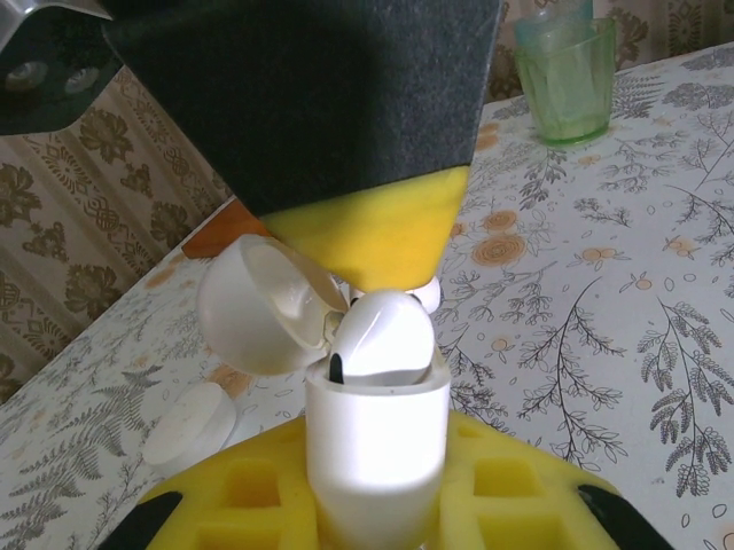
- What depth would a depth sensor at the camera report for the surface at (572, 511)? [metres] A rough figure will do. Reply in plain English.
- The range from the camera to the surface at (572, 511) is 0.06 m.
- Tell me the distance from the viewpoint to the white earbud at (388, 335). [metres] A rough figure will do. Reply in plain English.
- The camera sees the white earbud at (388, 335) at a depth of 0.06 m.
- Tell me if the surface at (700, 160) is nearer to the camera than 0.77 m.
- yep
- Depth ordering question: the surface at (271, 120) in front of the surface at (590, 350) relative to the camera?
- yep
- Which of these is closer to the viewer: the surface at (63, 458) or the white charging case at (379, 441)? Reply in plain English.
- Looking at the surface at (63, 458) and the white charging case at (379, 441), the camera sits closer to the white charging case at (379, 441).
